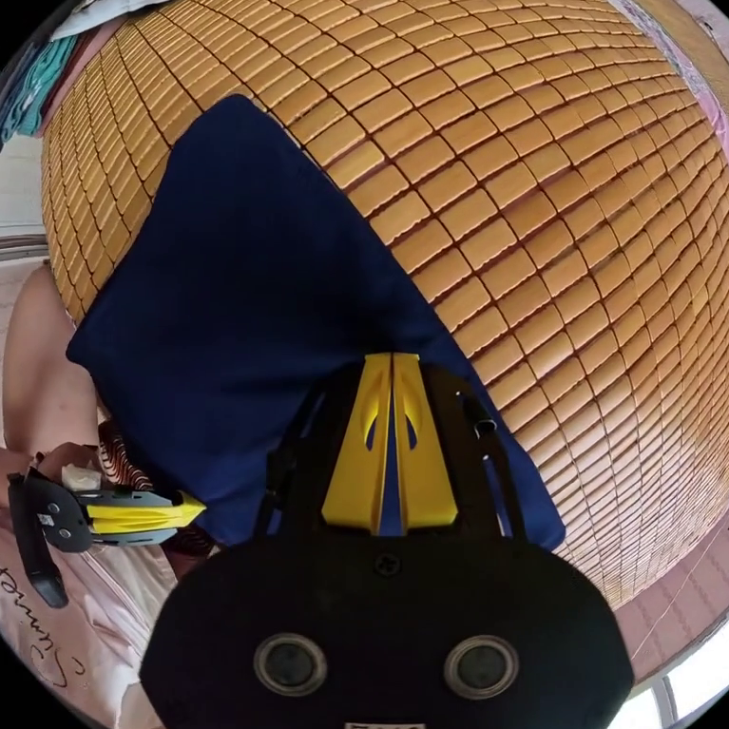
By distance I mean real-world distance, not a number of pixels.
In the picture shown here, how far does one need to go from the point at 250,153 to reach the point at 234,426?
0.660 ft

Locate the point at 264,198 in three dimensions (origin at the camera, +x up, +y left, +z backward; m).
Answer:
(0.105, 0.066, -0.145)

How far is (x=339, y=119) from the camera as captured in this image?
12.6 cm

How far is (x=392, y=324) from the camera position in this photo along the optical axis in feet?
0.556

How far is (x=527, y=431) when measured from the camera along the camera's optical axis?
0.182m

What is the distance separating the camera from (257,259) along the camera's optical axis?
0.524ft

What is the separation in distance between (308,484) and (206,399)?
0.173 m

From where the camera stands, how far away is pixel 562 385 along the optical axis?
0.555 ft

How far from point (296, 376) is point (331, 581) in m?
0.153

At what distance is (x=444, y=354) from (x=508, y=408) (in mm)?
67

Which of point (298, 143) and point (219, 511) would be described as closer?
point (298, 143)

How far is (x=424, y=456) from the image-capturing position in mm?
72

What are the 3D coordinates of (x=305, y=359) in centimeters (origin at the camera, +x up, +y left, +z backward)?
(0.3, 4.0, -18.1)

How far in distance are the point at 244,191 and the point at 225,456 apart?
0.214m

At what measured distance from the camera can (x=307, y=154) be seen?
13.6 cm

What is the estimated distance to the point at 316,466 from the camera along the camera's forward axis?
7.2 centimetres

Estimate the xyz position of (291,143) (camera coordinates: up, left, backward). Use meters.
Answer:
(0.138, 0.050, -0.131)

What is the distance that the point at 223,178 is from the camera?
13.9 cm

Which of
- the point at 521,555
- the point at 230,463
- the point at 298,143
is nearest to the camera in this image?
the point at 521,555

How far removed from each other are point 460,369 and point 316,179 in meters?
0.155

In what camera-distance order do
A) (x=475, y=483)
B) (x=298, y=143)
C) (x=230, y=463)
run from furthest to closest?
1. (x=230, y=463)
2. (x=298, y=143)
3. (x=475, y=483)

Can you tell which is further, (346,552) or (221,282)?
(221,282)

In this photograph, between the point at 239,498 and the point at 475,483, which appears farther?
the point at 239,498
